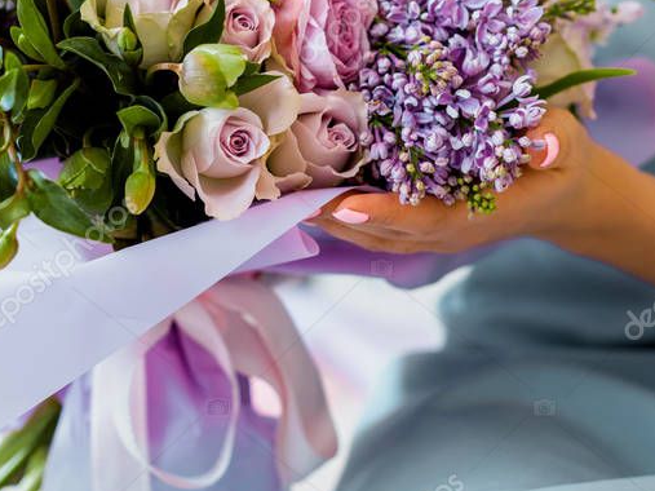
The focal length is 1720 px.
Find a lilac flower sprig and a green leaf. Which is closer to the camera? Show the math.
Lilac flower sprig: pixel (450, 82), depth: about 79.8 cm
Green leaf: pixel (580, 80), depth: about 87.9 cm
Depths: 79.8 < 87.9
Closer to the camera: lilac flower sprig
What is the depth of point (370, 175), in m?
0.838
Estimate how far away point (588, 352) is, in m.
1.095
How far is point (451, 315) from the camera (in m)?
1.141
